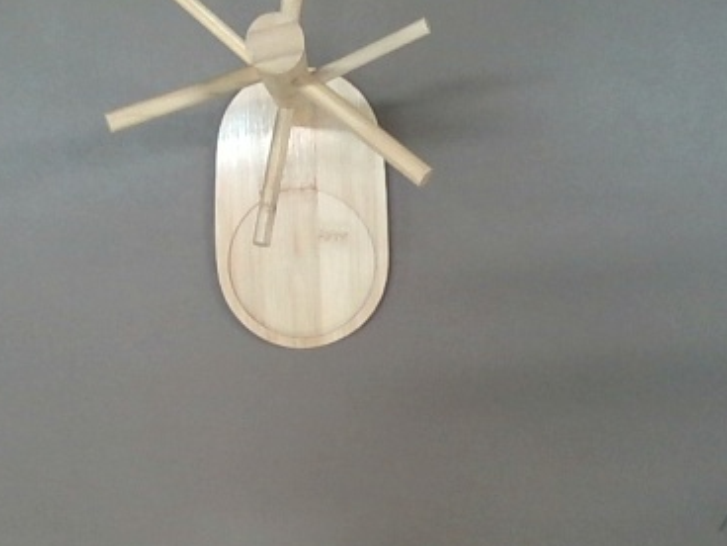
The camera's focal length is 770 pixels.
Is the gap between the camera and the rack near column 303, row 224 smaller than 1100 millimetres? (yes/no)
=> yes
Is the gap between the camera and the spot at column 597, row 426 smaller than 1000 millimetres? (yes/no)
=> yes
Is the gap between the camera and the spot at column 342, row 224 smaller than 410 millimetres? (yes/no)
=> no
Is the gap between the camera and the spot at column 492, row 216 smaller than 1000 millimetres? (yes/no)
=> yes
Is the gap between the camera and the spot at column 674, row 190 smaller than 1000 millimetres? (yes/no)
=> yes
